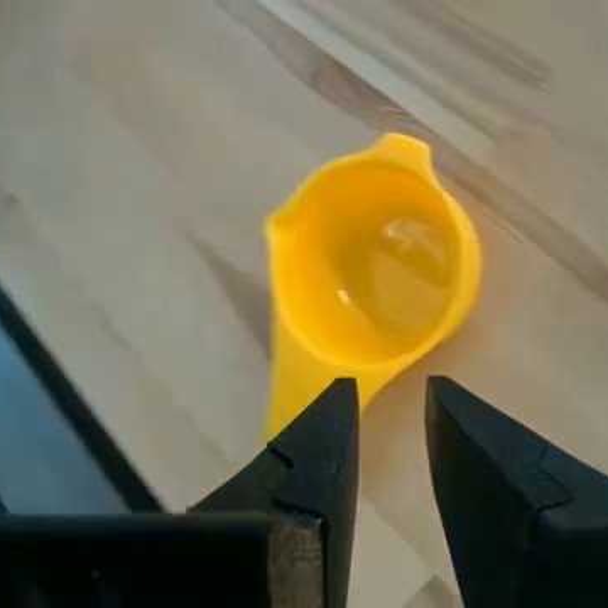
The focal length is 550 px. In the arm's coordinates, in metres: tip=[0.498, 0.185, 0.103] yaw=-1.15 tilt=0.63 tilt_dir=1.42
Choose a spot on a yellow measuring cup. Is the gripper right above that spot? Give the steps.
Yellow measuring cup: at (374, 247)
Going straight down, the gripper lands at: (525, 349)
Error right in the image: about -0.058 m
Error up in the image: about 0.038 m
Image right, in the arm's axes = (cos(yaw), sin(yaw)) = (cos(-1.15), sin(-1.15)) = (0.408, -0.913)
Image up, in the arm's axes = (-sin(yaw), cos(yaw)) = (0.913, 0.408)
Move = error right * image right + error up * image up = -0.058 * (0.408, -0.913) + 0.038 * (0.913, 0.408) = (0.011, 0.068) m
Goal = tip + move = (0.498, 0.185) + (0.011, 0.068) = (0.509, 0.253) m
Length of the move = sqrt(0.011^2 + 0.068^2) = 0.069 m
Lined up (within 0.02 m)? 0.069 >= 0.02, so no
